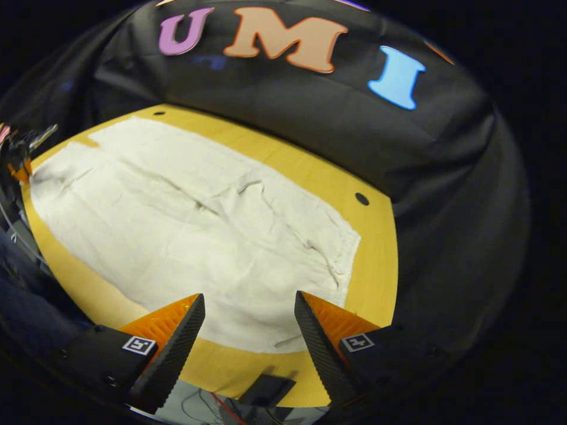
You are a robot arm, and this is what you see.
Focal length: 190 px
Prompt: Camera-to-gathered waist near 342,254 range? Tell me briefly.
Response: Close to 345 millimetres.

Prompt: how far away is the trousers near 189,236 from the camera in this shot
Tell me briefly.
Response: About 255 millimetres from the camera.

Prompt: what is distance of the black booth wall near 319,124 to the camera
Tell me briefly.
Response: Maybe 567 millimetres.

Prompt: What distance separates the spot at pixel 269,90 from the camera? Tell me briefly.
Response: Estimated at 515 millimetres.

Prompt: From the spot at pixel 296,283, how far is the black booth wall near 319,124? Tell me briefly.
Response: About 554 millimetres apart.

